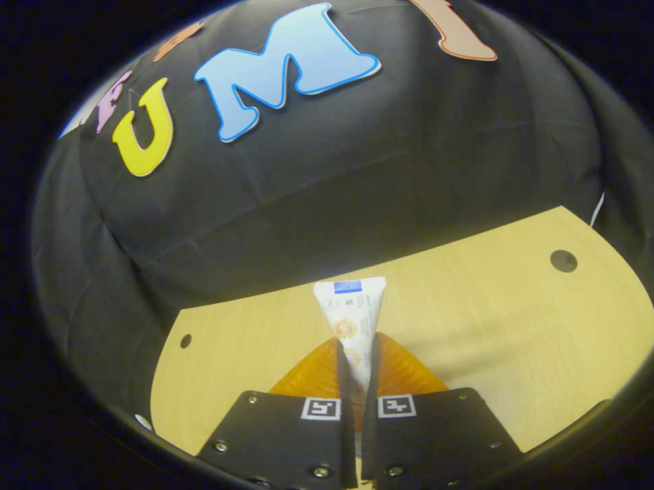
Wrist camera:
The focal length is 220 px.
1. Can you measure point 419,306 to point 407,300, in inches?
0.9in.
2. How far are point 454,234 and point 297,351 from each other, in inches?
15.8in.
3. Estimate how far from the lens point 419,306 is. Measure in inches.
11.1in.
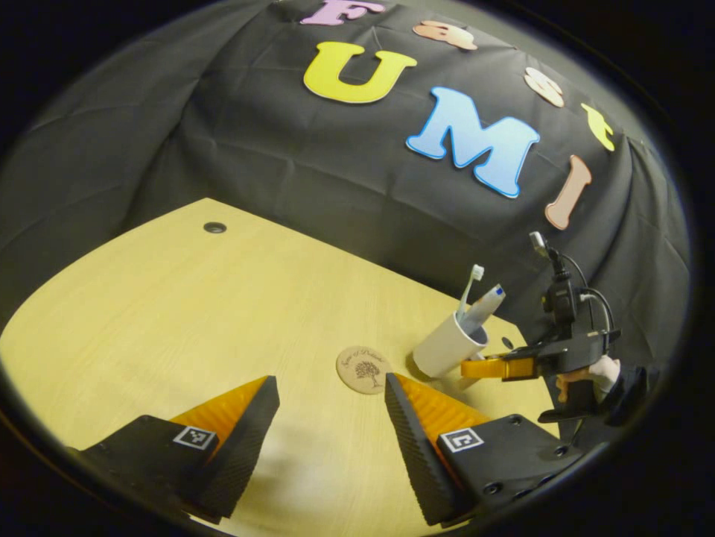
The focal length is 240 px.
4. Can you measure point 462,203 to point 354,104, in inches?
20.3in.
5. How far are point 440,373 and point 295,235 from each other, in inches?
19.9in.
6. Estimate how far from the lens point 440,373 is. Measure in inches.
13.1in.
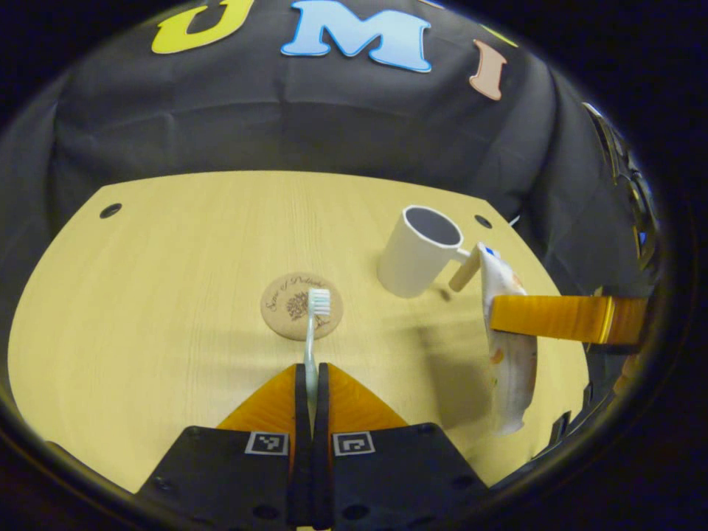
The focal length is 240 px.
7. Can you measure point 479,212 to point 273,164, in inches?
24.9in.
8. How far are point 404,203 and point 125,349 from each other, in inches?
22.8in.
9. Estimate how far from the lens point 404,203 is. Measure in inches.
20.1in.
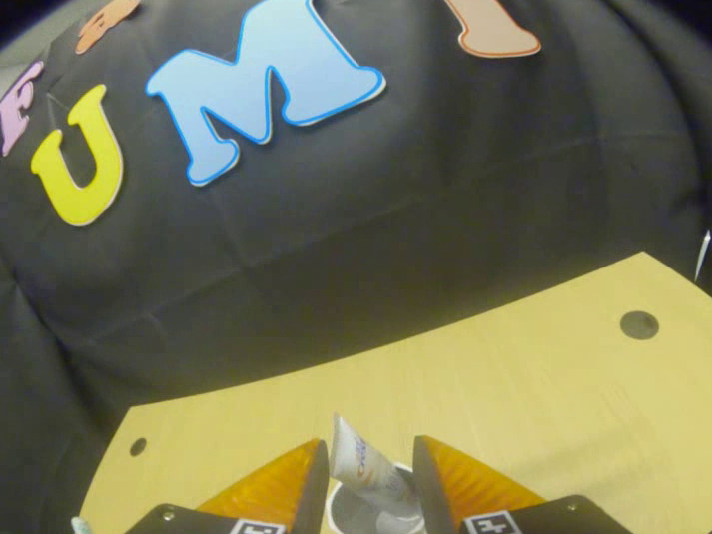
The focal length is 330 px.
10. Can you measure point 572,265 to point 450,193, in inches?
10.1in.
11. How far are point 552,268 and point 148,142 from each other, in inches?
28.6in.
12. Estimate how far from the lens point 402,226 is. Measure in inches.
18.8in.
